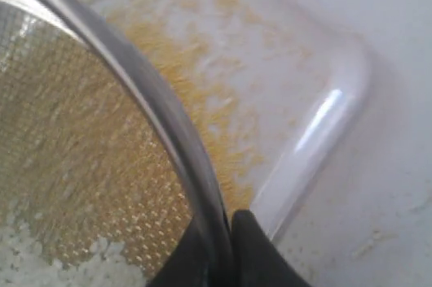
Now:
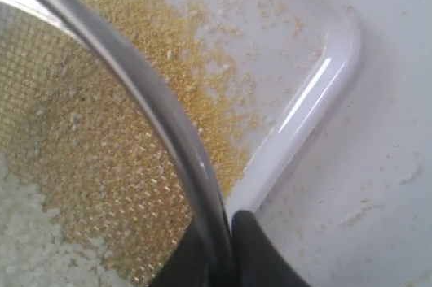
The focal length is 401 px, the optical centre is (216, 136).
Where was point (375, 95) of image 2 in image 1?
[383, 124]
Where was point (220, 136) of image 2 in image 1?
[224, 174]
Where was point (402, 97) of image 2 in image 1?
[410, 126]
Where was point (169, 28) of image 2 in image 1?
[170, 63]
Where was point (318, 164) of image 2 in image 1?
[327, 196]
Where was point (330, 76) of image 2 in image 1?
[337, 106]
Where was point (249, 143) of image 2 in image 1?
[257, 178]
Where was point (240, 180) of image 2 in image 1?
hidden
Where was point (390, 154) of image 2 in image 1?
[400, 184]
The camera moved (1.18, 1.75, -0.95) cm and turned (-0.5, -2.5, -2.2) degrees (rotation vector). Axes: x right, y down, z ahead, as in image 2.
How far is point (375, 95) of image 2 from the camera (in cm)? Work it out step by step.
Match in image 1: (383, 124)
Lens distortion: small
Without the rotation = (383, 124) rotated by (0.5, 2.5, 2.2) degrees = (404, 127)
Parallax in y = 127 - 95 = 32 px
Pixels from centre = 127 - 136 = -9 px
Depth = (focal length * move down - pixels from centre * move ahead) / parallax = (401 * 1.75 - (-9) * (-0.95)) / 32 = (701.75 - 8.55) / 32 = 693.2 / 32 = 21.7 cm
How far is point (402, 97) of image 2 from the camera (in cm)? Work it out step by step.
Match in image 1: (410, 126)
Lens distortion: small
Without the rotation = (410, 126) rotated by (0.5, 2.5, 2.2) degrees = (432, 130)
Parallax in y = 130 - 97 = 33 px
Pixels from centre = 130 - 136 = -6 px
Depth = (focal length * move down - pixels from centre * move ahead) / parallax = (401 * 1.75 - (-6) * (-0.95)) / 33 = (701.75 - 5.7) / 33 = 696.05 / 33 = 21.1 cm
